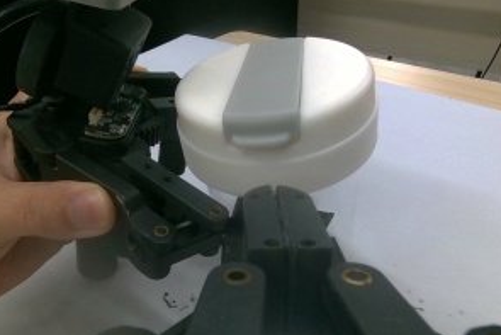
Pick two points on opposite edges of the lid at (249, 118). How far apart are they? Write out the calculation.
True size ≈ 7.2 cm
Endpoints: (179, 125), (376, 108)
Apparent size = √((376 - 179)² + (125 - 108)²) = 198 px
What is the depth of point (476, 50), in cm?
122.6
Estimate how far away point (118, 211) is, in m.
0.13
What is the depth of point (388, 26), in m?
1.35
